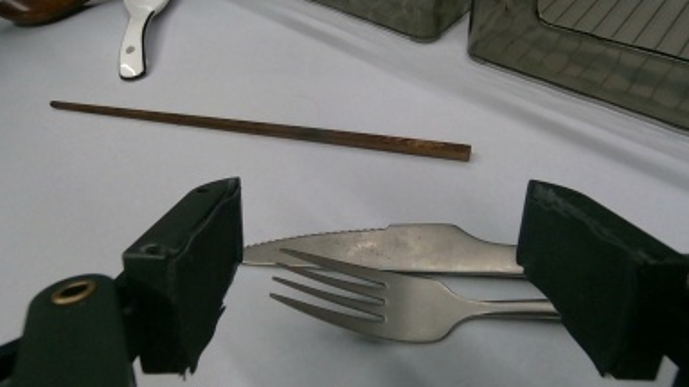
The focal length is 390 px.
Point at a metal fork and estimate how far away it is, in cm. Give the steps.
Position in the image: (416, 310)
Opposite edges: (407, 341), (420, 277)
Apparent span = sqrt((420 - 407)^2 + (341 - 277)^2) = 65 px
True span ≈ 2.2 cm
Distance = focal length * true span / apparent span = 390 * 2.2 / 65 = 13.2 cm
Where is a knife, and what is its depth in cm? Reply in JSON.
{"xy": [409, 247], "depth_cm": 14.8}
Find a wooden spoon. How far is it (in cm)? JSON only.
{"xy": [33, 9], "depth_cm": 31.3}
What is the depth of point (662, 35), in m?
0.20
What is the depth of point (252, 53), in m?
0.25
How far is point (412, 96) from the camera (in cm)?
20.2
